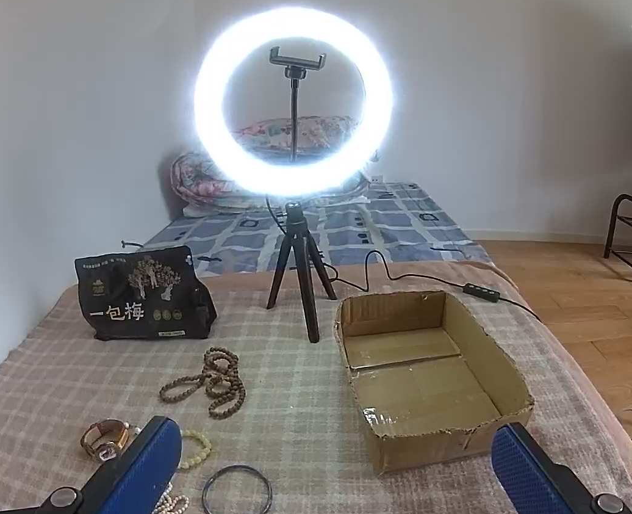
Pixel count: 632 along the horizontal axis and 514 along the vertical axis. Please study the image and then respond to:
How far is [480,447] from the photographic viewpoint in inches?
11.78

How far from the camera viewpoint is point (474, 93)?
160.5cm

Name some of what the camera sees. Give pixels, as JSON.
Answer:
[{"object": "shallow open brown cardboard box", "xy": [427, 430]}]

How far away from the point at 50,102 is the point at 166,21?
0.819m

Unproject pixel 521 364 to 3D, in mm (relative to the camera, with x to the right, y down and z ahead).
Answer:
(278, 137, 438)

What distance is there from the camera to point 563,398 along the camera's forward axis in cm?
36.5

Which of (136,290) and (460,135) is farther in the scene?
(460,135)

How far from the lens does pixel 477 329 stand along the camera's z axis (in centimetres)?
43.3

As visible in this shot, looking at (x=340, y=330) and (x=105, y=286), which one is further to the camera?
(x=105, y=286)

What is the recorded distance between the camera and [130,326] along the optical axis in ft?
1.866

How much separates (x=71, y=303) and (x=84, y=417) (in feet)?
1.349

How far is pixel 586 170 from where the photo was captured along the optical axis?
1.664 m

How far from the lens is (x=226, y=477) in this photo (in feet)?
1.046

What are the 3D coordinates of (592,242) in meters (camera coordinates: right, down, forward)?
(1.650, -0.148, 1.816)

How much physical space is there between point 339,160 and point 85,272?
1.476ft

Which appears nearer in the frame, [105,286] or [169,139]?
[105,286]

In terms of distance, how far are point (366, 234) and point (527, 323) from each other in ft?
1.884

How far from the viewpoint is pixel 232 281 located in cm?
75.8
